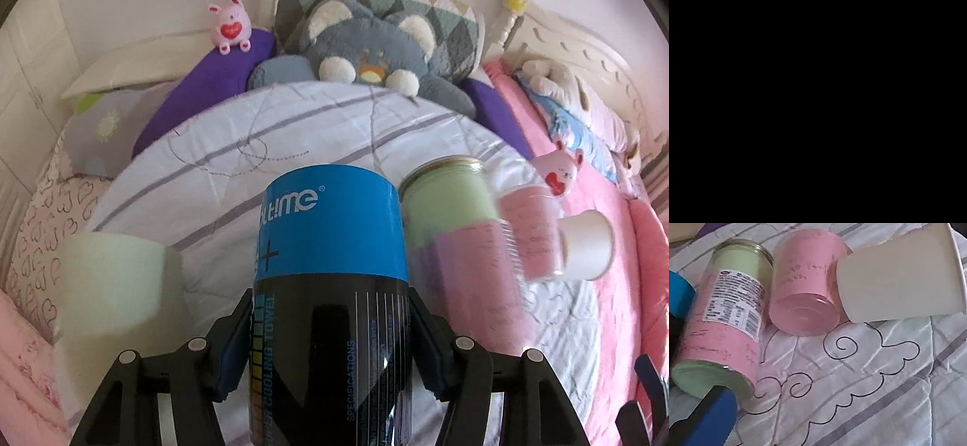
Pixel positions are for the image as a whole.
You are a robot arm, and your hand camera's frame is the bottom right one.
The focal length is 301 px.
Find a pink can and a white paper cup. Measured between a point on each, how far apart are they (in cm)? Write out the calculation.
Pink can: at (808, 283), depth ≈ 22.0 cm
White paper cup: at (905, 276), depth ≈ 20.4 cm
Difference across the image ≈ 6.9 cm
Depth difference = 22.0 - 20.4 = 1.6 cm
Distance = √(difference across the image² + depth difference²) = √(6.9² + 1.6²) = 7.1 cm
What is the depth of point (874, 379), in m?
0.211
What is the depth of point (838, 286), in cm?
21.7
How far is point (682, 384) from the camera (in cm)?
19.6
